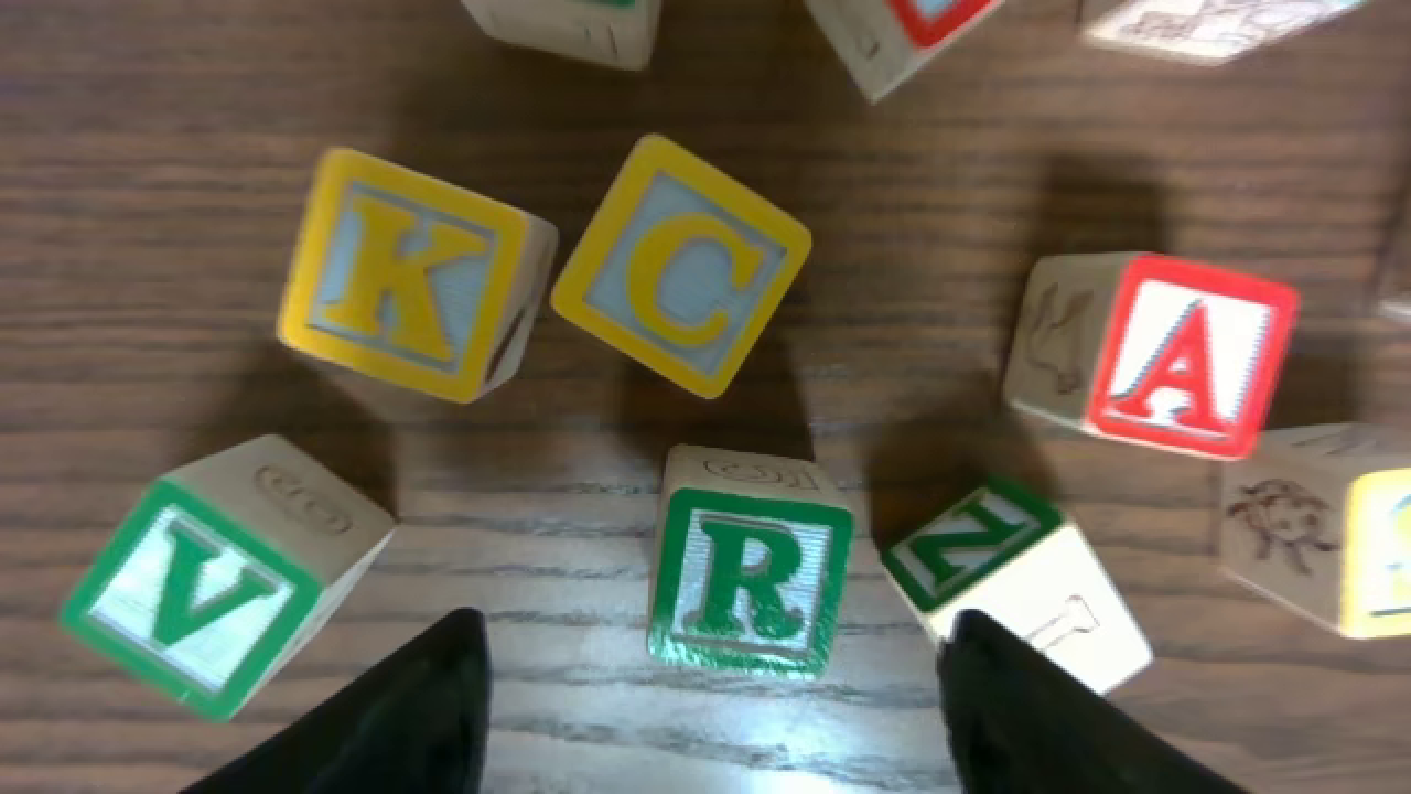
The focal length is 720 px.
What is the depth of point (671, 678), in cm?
14.9
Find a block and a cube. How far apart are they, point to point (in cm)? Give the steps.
Block: at (248, 543), depth ~ 10.8 cm
Cube: at (757, 514), depth ~ 11.2 cm
Difference in the image plane ~ 7.8 cm
Depth difference = 11.2 - 10.8 = 0.4 cm
Straight-line distance = sqrt(difference in the image plane**2 + depth difference**2) = sqrt(7.8**2 + 0.4**2) = 7.8 cm
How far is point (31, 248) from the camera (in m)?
0.129
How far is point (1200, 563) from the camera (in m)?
0.152
